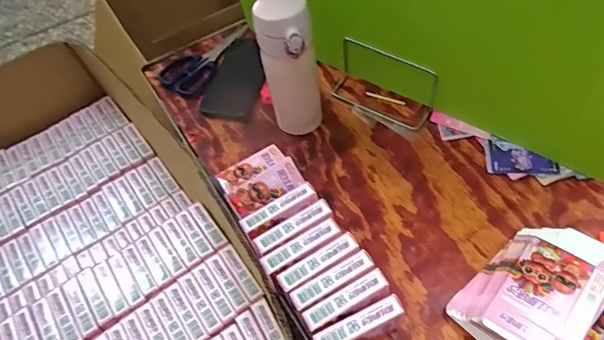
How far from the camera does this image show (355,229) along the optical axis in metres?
0.538

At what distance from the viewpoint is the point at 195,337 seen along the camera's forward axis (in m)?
0.542

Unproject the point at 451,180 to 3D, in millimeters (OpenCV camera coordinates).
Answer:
(199, 14, 562)

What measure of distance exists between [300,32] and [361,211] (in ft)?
0.750

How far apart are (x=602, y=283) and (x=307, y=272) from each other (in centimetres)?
29.8

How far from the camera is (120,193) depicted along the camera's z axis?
77.2cm

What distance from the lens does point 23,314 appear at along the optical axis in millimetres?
594

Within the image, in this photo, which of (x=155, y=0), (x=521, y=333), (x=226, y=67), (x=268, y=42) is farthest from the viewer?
(x=155, y=0)

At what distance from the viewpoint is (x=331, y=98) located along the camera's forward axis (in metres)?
0.672

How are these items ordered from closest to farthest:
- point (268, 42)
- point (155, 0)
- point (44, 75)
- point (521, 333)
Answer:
point (521, 333), point (268, 42), point (44, 75), point (155, 0)

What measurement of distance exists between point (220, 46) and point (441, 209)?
459 millimetres

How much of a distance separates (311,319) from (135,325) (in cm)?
26.7

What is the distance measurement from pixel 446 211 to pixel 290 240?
205 mm

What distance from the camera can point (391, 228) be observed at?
0.537 m

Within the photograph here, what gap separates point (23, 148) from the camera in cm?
84.4

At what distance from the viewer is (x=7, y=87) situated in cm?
79.4

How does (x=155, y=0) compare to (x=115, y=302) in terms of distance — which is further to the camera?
(x=155, y=0)

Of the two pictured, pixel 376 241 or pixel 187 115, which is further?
pixel 187 115

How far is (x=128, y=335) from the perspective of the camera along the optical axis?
1.825 ft

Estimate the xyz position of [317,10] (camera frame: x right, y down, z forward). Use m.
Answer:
(0.029, -0.273, 0.767)

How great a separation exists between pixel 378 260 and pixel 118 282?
35.1 cm

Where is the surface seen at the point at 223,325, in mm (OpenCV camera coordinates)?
(-98, 197, 547)

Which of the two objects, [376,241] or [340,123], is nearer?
[376,241]
